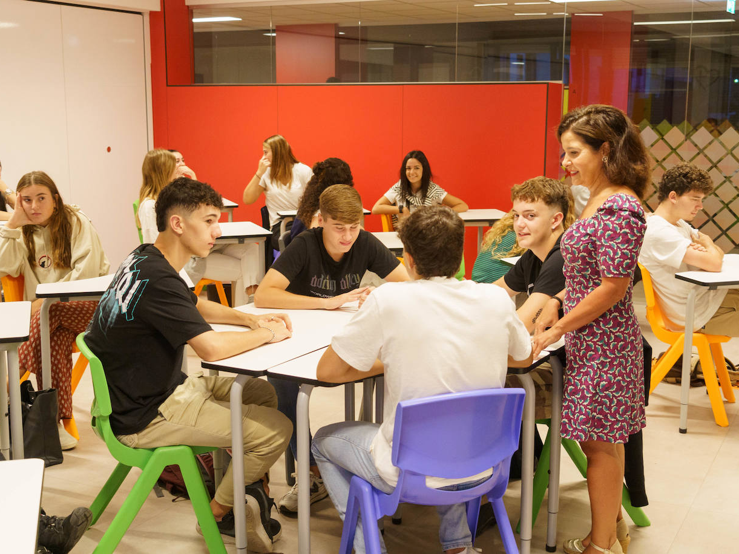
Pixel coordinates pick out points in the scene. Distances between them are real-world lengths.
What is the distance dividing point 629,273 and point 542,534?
41.0 inches

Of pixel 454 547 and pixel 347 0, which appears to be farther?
pixel 347 0

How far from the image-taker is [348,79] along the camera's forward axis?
6.95 metres

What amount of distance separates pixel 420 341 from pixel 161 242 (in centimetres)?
102

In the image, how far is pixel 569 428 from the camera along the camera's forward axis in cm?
234

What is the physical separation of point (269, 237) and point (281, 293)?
2.77m

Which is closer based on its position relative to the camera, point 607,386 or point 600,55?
point 607,386

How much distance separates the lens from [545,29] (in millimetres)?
6306

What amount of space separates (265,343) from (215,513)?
0.57m

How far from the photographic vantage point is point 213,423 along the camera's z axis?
7.73ft

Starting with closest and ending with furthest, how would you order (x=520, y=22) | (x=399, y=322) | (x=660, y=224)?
(x=399, y=322) → (x=660, y=224) → (x=520, y=22)

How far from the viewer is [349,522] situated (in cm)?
211

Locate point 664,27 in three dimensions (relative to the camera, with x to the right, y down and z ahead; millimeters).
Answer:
(2375, -2007, 6284)

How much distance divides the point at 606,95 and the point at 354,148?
7.16 ft

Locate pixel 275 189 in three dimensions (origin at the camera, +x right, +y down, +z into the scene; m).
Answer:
(-0.72, -0.66, 5.92)

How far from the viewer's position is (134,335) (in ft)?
7.53

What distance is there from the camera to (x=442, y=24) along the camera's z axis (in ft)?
21.7

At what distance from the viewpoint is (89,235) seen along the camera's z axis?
366cm

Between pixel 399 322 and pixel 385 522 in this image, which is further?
pixel 385 522

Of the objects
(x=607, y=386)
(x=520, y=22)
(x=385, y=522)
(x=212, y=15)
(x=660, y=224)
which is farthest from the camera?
(x=212, y=15)

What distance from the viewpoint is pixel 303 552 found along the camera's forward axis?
7.38 ft

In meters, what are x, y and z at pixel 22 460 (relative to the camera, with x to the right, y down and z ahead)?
(-0.69, 0.37, 1.55)

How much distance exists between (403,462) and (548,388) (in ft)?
2.90
